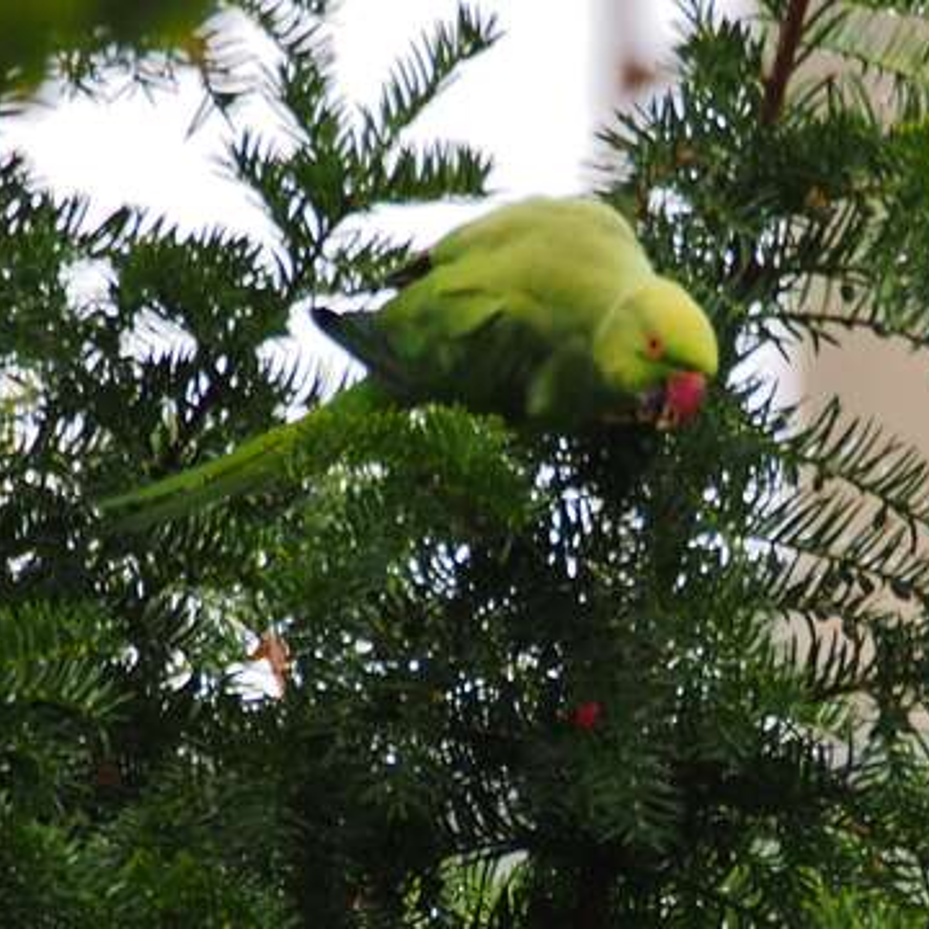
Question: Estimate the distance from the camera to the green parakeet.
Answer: 1.61 meters.

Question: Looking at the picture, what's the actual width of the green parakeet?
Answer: 0.11 meters.

